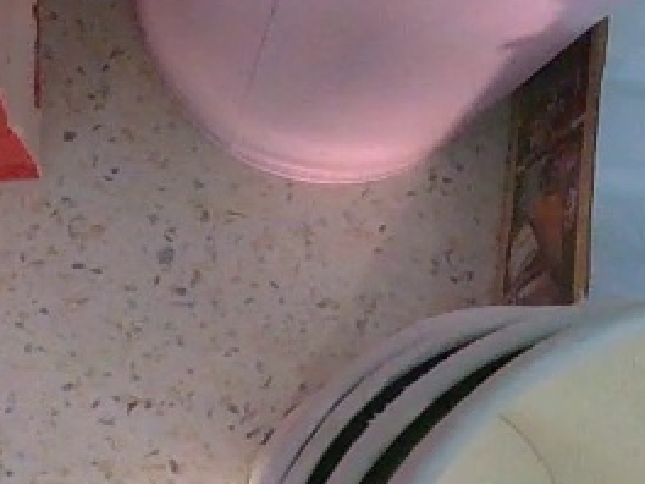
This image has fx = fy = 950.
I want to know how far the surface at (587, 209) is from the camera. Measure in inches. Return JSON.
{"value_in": 8.2}
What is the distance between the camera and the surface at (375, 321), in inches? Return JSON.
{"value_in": 10.0}
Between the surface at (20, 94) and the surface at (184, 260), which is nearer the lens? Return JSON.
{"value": "surface at (20, 94)"}
